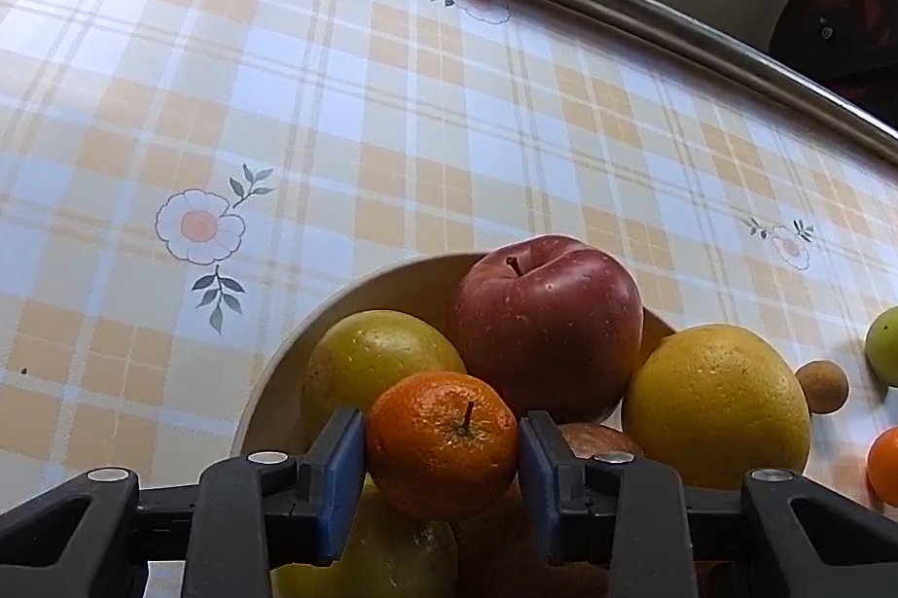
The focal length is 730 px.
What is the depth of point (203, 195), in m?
0.250
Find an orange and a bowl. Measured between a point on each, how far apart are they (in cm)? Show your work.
Orange: pixel (438, 432), depth ≈ 13.1 cm
Bowl: pixel (415, 287), depth ≈ 23.3 cm
Difference across the image ≈ 2.3 cm
Depth difference = 23.3 − 13.1 = 10.2 cm
Distance = √(difference across the image² + depth difference²) = √(2.3² + 10.2²) = 10.5 cm
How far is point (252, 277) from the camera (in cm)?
24.0
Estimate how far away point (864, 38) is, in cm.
119.1
